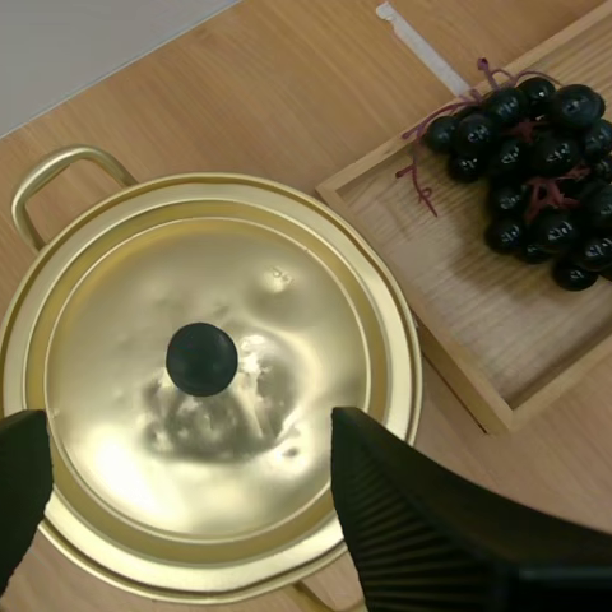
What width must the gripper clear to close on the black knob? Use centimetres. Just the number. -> 2.6
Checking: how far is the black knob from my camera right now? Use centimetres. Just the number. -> 17.1
